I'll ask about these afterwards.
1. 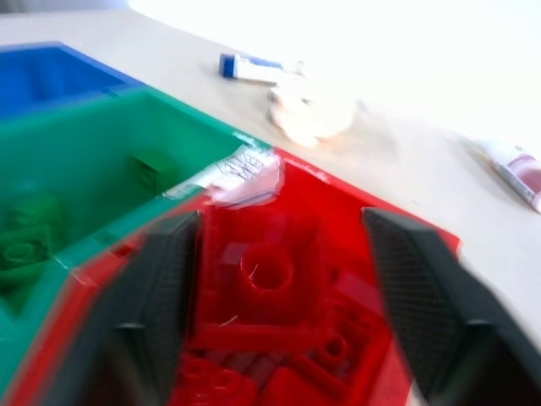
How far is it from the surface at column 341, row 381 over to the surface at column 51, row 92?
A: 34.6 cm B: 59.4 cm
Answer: A: 34.6 cm
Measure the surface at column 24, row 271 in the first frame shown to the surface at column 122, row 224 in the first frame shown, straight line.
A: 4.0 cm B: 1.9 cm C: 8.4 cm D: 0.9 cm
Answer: C: 8.4 cm
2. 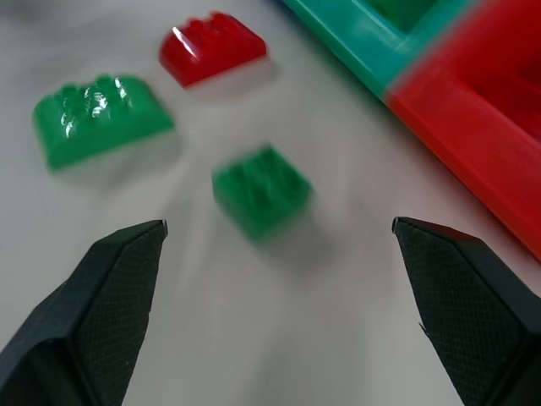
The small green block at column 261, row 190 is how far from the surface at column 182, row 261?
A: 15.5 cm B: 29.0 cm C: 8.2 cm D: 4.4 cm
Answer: D: 4.4 cm
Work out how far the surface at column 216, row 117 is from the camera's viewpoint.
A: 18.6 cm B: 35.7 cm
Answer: A: 18.6 cm
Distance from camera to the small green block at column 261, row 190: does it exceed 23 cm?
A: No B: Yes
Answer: A: No
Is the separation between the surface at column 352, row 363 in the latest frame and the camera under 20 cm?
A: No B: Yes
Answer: B: Yes
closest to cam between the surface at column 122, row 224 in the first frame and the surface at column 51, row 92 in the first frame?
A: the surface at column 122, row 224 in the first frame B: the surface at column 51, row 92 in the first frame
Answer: A: the surface at column 122, row 224 in the first frame
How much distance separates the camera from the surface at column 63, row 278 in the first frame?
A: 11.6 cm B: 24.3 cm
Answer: A: 11.6 cm
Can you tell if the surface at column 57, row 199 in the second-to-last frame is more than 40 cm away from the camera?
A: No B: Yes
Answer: A: No
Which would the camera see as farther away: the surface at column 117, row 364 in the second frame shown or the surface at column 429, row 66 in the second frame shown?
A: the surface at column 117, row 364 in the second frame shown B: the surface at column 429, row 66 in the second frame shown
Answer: B: the surface at column 429, row 66 in the second frame shown
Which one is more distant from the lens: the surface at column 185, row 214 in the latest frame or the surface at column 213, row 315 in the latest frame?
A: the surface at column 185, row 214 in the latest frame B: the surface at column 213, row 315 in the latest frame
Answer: A: the surface at column 185, row 214 in the latest frame
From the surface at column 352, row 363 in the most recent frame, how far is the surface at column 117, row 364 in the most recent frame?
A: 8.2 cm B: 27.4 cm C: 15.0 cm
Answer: A: 8.2 cm
